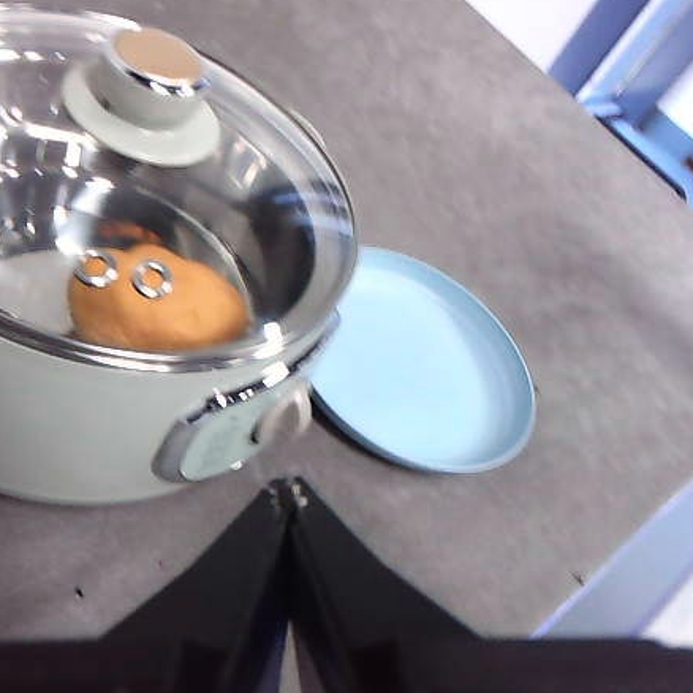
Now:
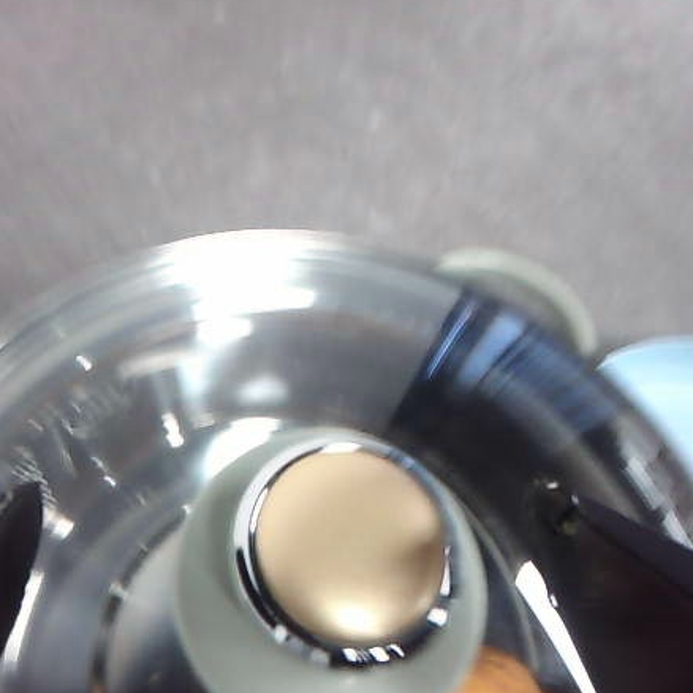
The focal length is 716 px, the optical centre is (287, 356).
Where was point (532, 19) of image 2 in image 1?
[372, 88]
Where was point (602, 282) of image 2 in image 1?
[370, 229]
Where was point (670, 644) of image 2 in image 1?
on the gripper
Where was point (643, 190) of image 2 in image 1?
[414, 195]
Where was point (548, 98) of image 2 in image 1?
[368, 129]
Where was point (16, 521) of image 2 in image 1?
on the gripper
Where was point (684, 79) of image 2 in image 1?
[461, 152]
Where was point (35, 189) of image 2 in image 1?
out of view
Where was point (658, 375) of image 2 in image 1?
[389, 278]
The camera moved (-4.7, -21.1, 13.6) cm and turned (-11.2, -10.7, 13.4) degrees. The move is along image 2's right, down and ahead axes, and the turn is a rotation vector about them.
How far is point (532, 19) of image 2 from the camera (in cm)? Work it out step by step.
Same point in image 1: (372, 88)
Lens distortion: small
With the camera's turn undone = (372, 88) rotated by (11.2, 10.7, -13.4) degrees = (435, -130)
Parallax in y = -130 - 19 = -149 px
Pixels from centre = -130 - 356 = -486 px
Depth = (focal length · move down - pixels from centre · move ahead) / parallax = (716 · (-21.1) - (-486) · 13.6) / (-149) = (-15107.6 - (-6609.6)) / (-149) = -8498 / (-149) = 57.0 cm
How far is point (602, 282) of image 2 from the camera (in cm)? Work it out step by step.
Same point in image 1: (370, 229)
Lens distortion: small
With the camera's turn undone = (370, 229) rotated by (11.2, 10.7, -13.4) degrees = (466, 36)
Parallax in y = 36 - 282 = -246 px
Pixels from centre = 36 - 356 = -320 px
Depth = (focal length · move down - pixels from centre · move ahead) / parallax = (716 · (-21.1) - (-320) · 13.6) / (-246) = (-15107.6 - (-4352)) / (-246) = -10755.6 / (-246) = 43.7 cm
